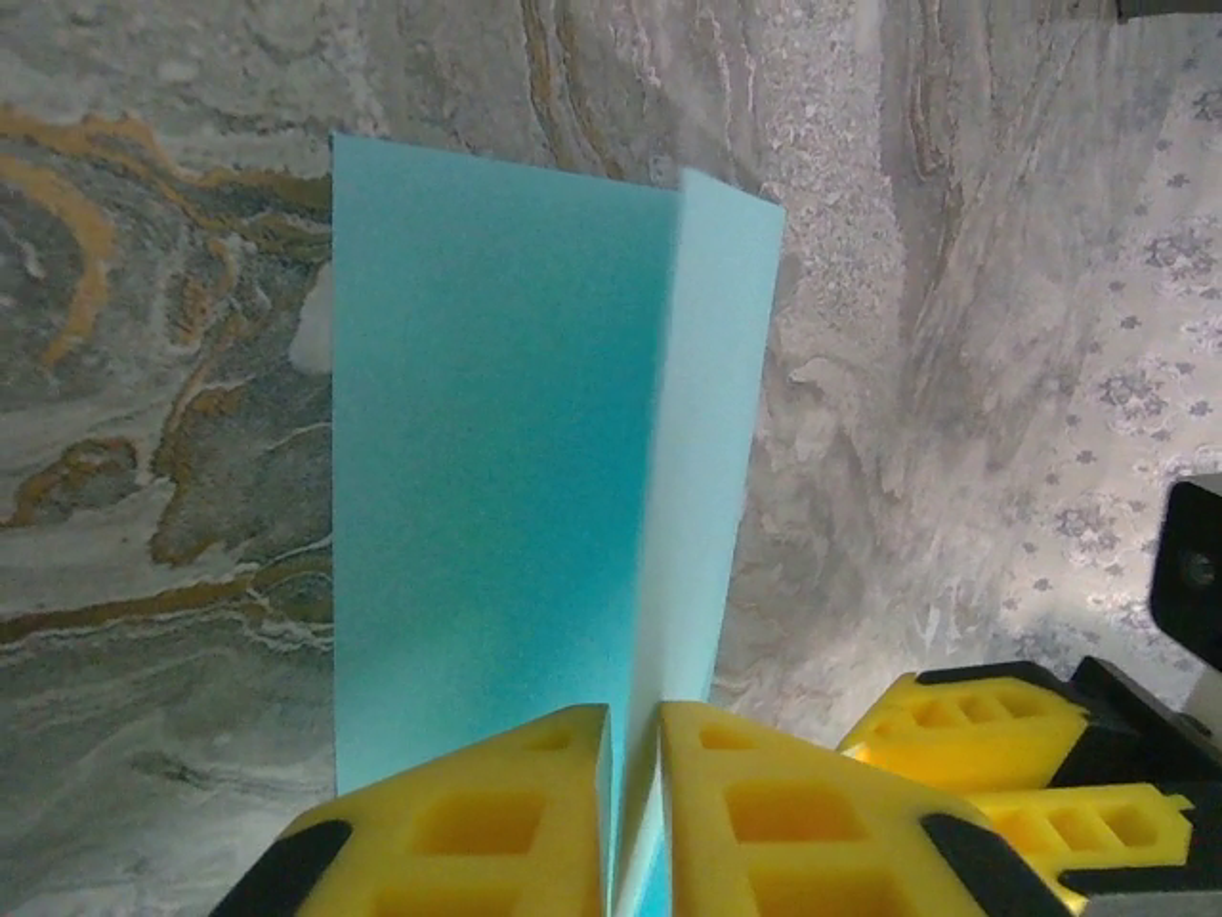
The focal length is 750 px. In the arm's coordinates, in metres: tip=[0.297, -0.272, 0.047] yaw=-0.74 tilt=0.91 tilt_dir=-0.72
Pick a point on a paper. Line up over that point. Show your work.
Paper: at (548, 333)
Spot straight below the gripper: (486, 657)
Error right in the picture ≈ 0.015 m
Error up in the picture ≈ 0.044 m
Picture right, in the arm's axes = (cos(yaw), sin(yaw)) = (cos(-0.74), sin(-0.74)) = (0.738, -0.674)
Picture up, in the arm's axes = (-sin(yaw), cos(yaw)) = (0.674, 0.738)
Move = error right × picture right + error up × picture up = 0.015 × (0.738, -0.674) + 0.044 × (0.674, 0.738) = (0.041, 0.022) m
Target = tip + move = (0.297, -0.272) + (0.041, 0.022) = (0.338, -0.250) m
Length of the move = √(0.041² + 0.022²) = 0.047 m
Already lined up (within 0.02 m)? 0.047 ≥ 0.02, so no
